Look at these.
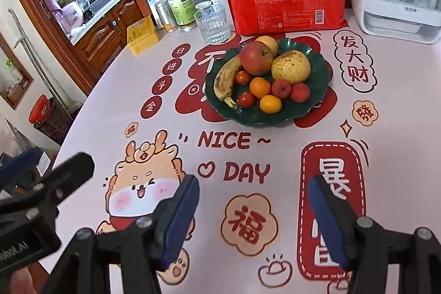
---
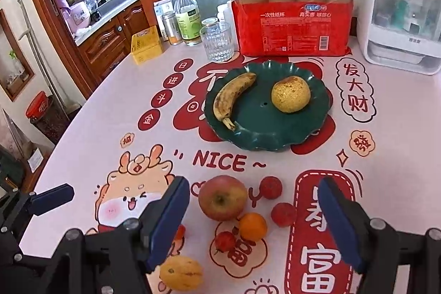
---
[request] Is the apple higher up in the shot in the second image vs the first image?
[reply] no
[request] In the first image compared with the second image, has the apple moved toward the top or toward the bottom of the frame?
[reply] toward the top
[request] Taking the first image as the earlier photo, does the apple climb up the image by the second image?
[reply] no
